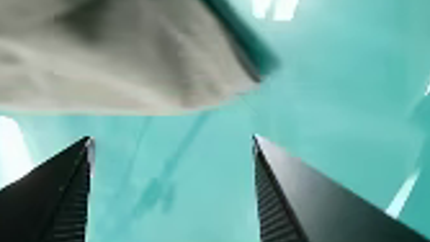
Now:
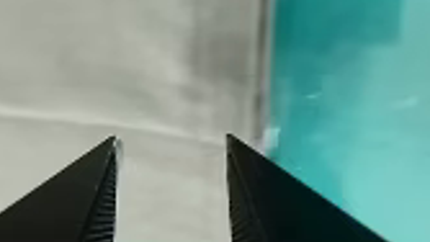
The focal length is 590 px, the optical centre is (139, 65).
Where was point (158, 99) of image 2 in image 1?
out of view
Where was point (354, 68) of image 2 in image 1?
out of view
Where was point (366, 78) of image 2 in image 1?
out of view
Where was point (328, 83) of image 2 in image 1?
out of view
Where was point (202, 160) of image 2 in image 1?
out of view
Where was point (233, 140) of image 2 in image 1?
on the gripper
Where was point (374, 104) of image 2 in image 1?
out of view
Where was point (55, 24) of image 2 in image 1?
out of view
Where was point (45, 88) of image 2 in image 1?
out of view
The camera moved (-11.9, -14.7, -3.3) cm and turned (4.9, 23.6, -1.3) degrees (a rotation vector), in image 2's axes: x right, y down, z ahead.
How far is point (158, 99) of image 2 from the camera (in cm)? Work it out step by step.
In image 1: out of view, so can't triangulate
Depth ~ 21.7 cm
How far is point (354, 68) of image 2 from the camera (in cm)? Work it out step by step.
In image 1: out of view, so can't triangulate
Depth ~ 20.3 cm
